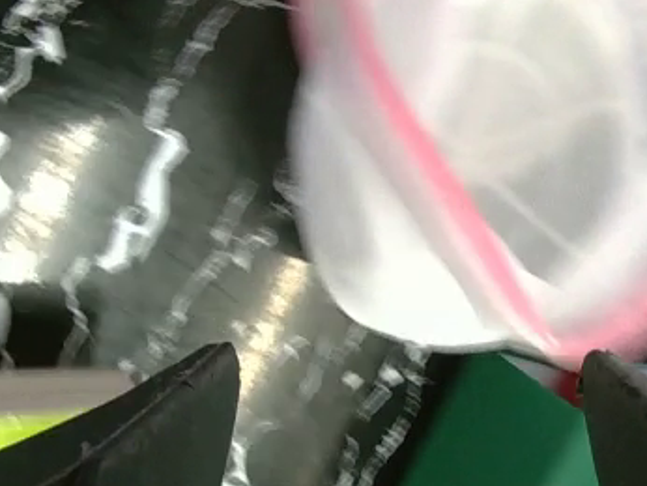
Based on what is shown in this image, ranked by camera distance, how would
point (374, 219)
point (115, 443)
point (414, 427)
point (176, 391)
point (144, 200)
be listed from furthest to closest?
point (414, 427) > point (144, 200) > point (374, 219) > point (176, 391) > point (115, 443)

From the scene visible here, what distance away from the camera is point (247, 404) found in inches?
12.07

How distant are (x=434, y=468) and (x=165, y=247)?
0.17 metres

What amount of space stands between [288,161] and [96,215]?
0.227 ft

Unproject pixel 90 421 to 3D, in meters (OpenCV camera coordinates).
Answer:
(-0.031, 0.024, 0.103)

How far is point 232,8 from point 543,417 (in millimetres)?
204

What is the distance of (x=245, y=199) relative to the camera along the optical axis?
0.27 m

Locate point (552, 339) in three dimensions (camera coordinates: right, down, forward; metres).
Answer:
(0.072, 0.030, 0.222)

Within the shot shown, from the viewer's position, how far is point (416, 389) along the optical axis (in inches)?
13.77

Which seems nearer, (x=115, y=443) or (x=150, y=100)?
(x=115, y=443)

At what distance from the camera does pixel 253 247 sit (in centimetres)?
28.2

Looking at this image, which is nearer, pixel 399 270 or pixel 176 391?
pixel 176 391

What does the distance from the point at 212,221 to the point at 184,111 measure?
4.1 centimetres

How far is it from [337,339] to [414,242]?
0.10 m

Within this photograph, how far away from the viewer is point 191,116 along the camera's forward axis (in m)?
0.25

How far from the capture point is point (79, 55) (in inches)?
9.09

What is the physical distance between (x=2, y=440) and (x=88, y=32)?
120 mm

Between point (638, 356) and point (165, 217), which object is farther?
point (638, 356)

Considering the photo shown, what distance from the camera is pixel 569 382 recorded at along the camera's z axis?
1.243 feet

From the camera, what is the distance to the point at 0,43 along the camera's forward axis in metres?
0.22

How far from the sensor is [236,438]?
1.019 ft

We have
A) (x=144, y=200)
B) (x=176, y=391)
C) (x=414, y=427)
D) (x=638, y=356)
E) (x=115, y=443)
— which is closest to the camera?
(x=115, y=443)

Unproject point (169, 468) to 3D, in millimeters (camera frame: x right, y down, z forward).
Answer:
(-23, 33, 111)
